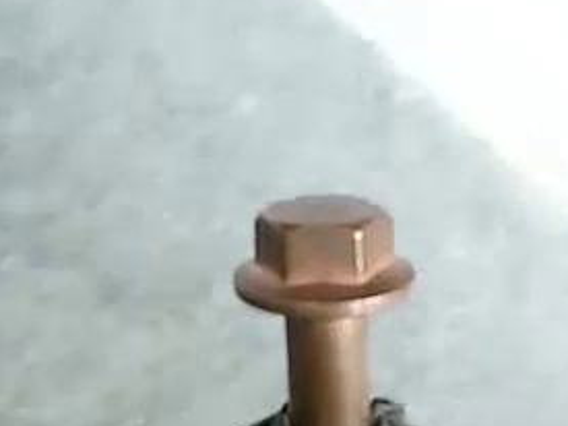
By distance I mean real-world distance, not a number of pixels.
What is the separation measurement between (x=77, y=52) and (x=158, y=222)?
60 mm

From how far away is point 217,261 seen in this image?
274 mm

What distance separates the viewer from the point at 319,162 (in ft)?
1.125

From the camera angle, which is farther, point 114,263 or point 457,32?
point 457,32

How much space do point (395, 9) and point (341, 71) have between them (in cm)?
5.0

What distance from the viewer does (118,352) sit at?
0.229 meters

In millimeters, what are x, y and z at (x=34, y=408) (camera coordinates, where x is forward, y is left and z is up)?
(204, 54, -42)

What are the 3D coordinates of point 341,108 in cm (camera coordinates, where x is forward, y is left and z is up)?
(37.9, -2.3, 4.2)

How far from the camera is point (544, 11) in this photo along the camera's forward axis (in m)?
0.418

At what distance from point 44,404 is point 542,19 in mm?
301

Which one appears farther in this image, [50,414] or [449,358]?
[449,358]

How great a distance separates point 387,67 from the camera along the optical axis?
0.429 meters

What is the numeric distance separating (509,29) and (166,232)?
8.93 inches

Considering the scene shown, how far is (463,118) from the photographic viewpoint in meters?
0.453

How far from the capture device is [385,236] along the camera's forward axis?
0.098m

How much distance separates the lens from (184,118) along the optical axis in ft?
0.999

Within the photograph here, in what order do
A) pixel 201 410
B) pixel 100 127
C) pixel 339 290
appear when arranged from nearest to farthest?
pixel 339 290
pixel 201 410
pixel 100 127

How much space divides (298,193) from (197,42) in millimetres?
64

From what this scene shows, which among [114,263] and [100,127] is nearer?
[114,263]

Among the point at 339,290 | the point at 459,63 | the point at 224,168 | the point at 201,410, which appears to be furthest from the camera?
the point at 459,63

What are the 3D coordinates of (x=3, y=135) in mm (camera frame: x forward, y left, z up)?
(248, 71, 19)

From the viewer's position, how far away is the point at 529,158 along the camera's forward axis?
1.531 ft
